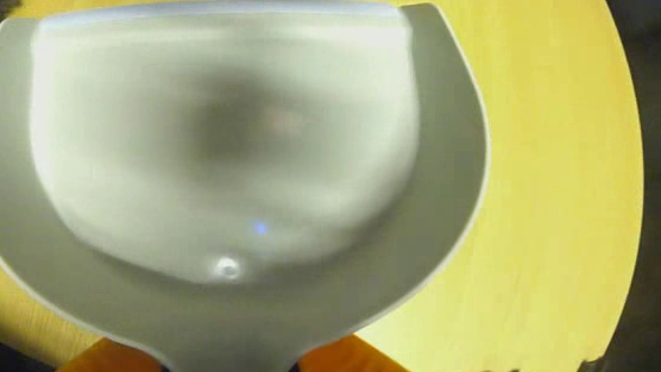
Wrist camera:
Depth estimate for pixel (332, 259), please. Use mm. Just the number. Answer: 157
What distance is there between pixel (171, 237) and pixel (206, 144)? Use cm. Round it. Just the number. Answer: 5
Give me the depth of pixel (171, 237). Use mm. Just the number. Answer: 149
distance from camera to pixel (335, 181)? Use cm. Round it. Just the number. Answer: 17
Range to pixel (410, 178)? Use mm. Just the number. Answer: 168
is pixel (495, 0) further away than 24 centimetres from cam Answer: yes
